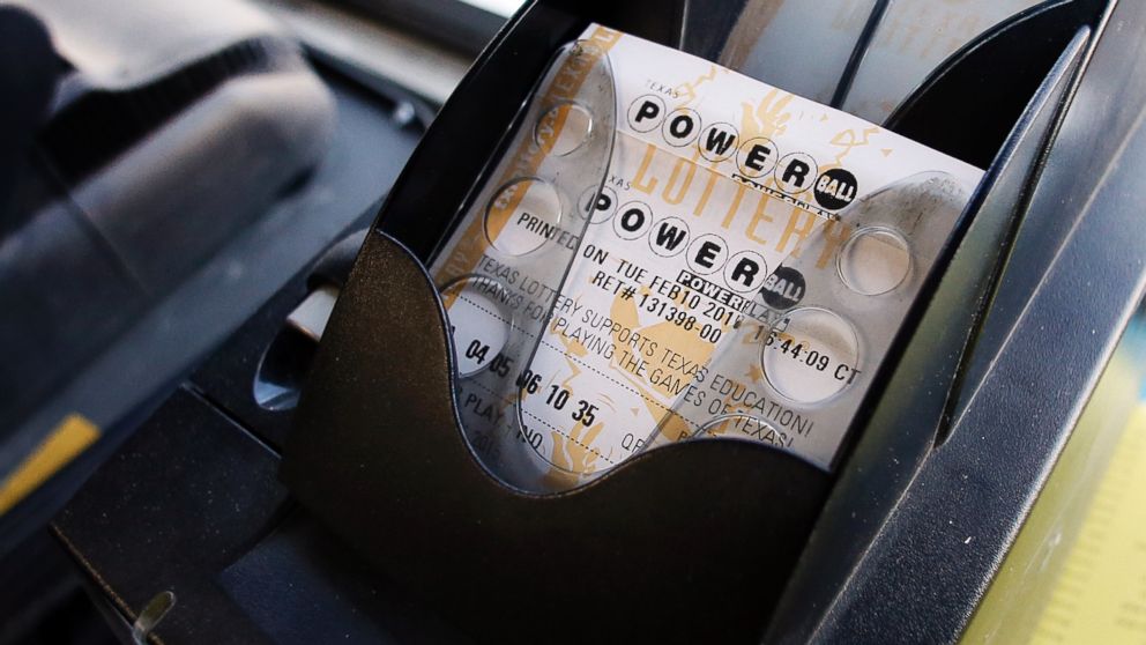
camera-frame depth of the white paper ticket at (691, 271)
23.3 centimeters
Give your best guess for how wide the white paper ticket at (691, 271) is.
9.3 centimeters
